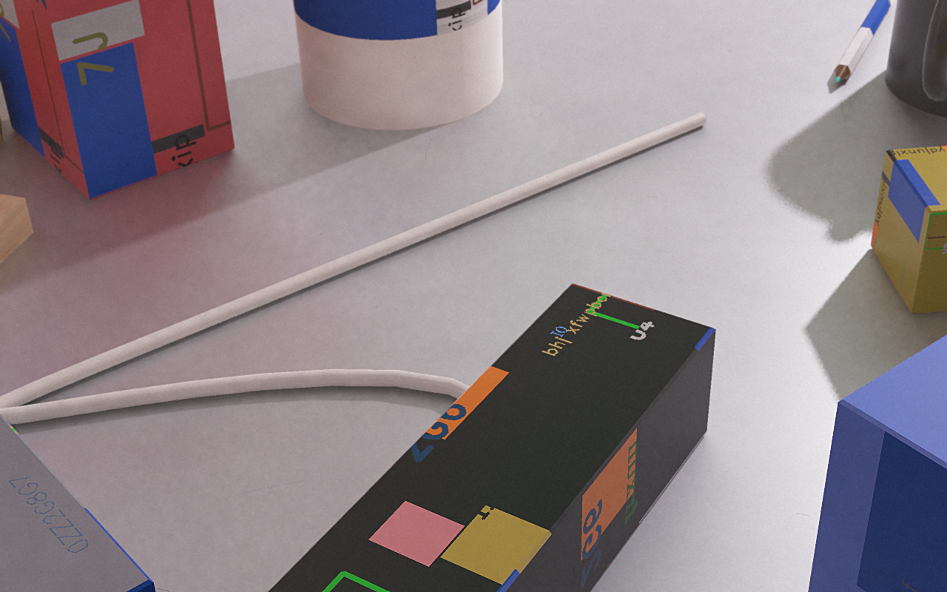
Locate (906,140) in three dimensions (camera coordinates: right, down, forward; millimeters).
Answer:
(173, -62, 549)

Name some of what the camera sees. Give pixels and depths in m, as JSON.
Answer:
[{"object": "pencil", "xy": [861, 39], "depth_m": 0.611}]

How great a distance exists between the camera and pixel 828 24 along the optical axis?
0.643m

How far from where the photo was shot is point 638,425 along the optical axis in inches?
13.82

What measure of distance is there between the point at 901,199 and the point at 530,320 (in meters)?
0.129

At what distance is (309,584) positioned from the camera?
30.8cm

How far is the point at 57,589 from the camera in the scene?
0.300 m

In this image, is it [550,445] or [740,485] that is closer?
[550,445]

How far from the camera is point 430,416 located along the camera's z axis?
416mm

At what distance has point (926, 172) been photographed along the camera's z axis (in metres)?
0.449

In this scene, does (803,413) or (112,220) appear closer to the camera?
(803,413)

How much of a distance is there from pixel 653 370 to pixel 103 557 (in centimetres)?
15.0

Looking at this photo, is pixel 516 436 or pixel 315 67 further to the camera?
pixel 315 67

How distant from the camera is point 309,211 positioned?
0.517 meters

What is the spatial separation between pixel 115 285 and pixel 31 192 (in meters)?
0.081

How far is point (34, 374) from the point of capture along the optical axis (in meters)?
0.439

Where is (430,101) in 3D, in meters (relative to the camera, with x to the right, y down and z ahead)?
(-0.017, -0.080, 0.564)

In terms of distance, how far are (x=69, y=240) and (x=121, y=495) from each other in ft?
0.478
